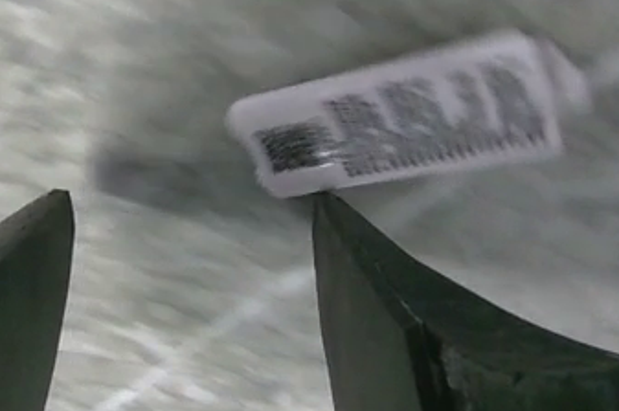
| the printed label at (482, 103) left or right of hand | Right |
| the printed label depth (from camera) | 131 mm |
